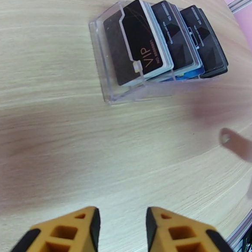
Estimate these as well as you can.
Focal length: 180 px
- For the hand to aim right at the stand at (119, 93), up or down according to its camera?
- up
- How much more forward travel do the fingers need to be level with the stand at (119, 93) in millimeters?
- 121 millimetres
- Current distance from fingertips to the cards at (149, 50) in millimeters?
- 135 millimetres
